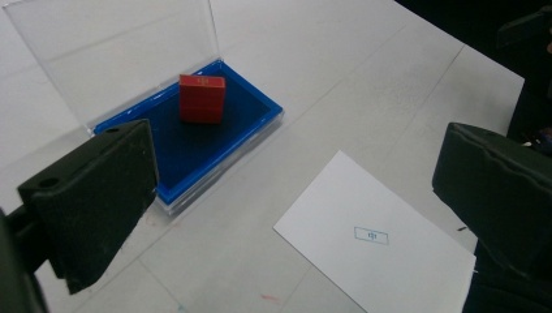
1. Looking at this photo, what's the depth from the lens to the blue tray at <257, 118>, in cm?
around 25.0 cm
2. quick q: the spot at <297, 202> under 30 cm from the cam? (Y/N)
Y
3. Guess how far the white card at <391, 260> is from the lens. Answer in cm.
around 22.5 cm
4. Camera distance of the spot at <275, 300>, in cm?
around 18.7 cm
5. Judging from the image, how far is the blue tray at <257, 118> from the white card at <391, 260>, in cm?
around 16.1 cm
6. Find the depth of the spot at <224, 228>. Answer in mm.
around 205 mm
